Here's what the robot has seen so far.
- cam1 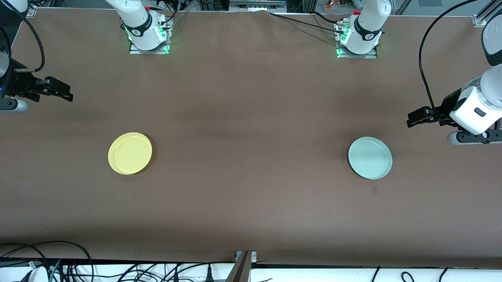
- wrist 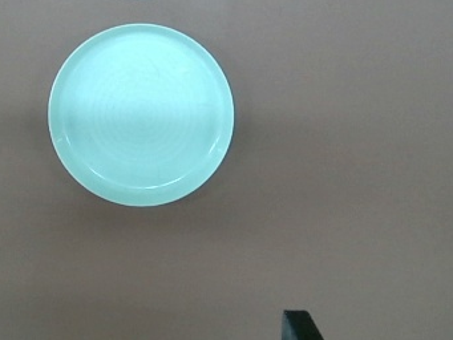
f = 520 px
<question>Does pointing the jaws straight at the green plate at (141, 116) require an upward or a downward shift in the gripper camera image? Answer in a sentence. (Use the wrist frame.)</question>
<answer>The gripper, to aim squarely at the green plate at (141, 116), must move in the image up.</answer>
